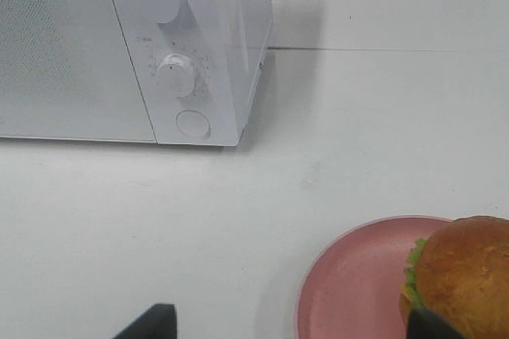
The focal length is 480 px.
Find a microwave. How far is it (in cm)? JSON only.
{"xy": [156, 72], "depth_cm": 47.3}
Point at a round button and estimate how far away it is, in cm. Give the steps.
Position in the image: (193, 123)
Endpoints: (177, 123), (208, 123)
Apparent span = 208 - 177 = 31 px
Physical span: about 3.4 cm
Depth = focal length * physical span / apparent span = 480 * 3.4 / 31 = 52.6 cm
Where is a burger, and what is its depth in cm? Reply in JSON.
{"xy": [488, 273], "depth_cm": 30.6}
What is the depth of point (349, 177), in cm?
51.3
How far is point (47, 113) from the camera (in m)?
0.53
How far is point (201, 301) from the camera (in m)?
0.42
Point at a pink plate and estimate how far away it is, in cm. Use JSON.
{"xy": [350, 329], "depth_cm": 38.9}
